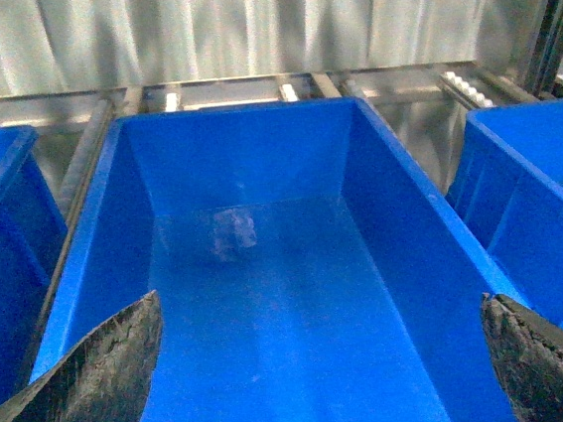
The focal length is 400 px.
The actual distance between pixel (365,158) and the empty box at (108,196) is close to thirty-six centimetres.
The range from the camera to the empty box at (108,196) is forty-six centimetres.
From the look of it, pixel (529,373) is eight centimetres from the camera.
The distance between the lens and pixel (373,124) is fifty-five centimetres.
